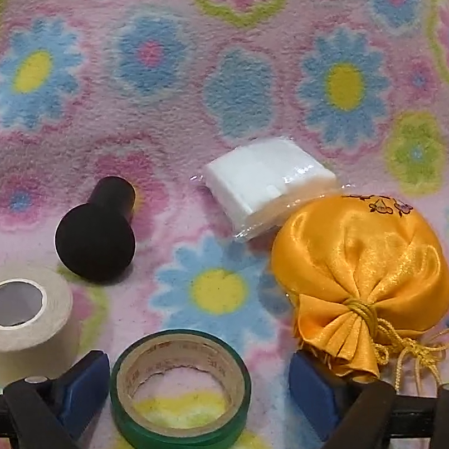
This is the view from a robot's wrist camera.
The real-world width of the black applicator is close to 1.4 in.
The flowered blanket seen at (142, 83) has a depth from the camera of 8.4 in.
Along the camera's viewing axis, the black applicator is 7.1 in out.
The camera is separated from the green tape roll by 5.8 in.
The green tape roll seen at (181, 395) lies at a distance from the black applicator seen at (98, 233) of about 3.1 in.
